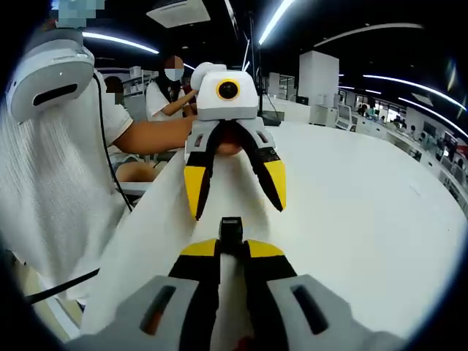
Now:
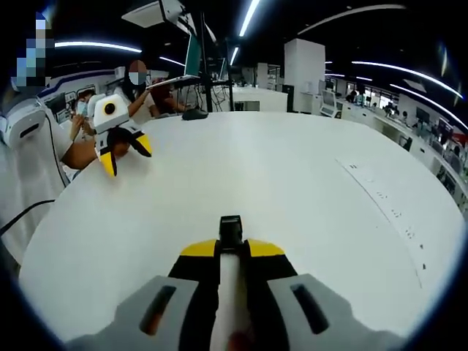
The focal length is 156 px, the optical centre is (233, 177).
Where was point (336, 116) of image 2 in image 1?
[351, 130]
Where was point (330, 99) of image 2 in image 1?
[345, 112]
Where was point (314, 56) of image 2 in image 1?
[328, 69]
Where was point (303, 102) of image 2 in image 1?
[317, 114]
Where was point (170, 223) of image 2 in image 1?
[359, 214]
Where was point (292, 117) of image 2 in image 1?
[344, 133]
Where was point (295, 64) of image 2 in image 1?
[311, 76]
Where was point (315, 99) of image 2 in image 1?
[330, 112]
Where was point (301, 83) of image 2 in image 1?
[315, 95]
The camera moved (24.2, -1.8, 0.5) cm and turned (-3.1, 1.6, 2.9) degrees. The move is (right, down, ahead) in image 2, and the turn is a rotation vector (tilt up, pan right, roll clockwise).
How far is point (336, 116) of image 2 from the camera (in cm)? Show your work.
Same point in image 1: (351, 130)
Lens distortion: too large to triangulate
Depth by eye ≈ 239.4 cm
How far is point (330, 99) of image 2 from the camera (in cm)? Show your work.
Same point in image 1: (345, 112)
Lens distortion: too large to triangulate
Depth by eye ≈ 233.4 cm
